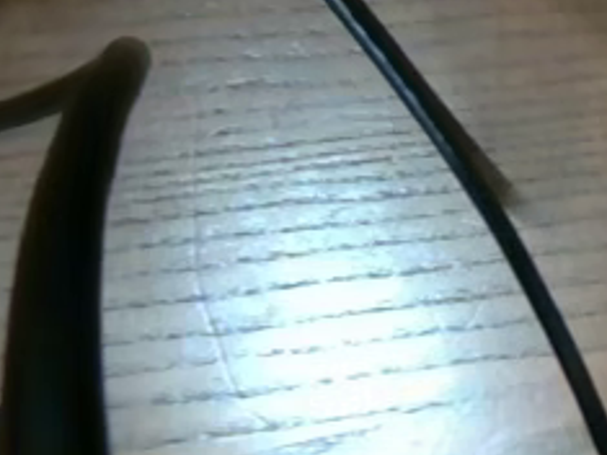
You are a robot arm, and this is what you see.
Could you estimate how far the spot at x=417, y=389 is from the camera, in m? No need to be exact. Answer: 0.19 meters.
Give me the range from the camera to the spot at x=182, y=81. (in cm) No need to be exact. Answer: Roughly 15 centimeters.
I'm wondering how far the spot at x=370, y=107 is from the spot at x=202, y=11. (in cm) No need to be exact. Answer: approx 3 centimeters
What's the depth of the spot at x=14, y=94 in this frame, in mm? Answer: Its depth is about 153 millimeters.
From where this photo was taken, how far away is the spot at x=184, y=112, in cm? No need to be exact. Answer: Its depth is about 16 centimeters.
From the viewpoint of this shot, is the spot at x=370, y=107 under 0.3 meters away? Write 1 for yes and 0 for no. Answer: 1
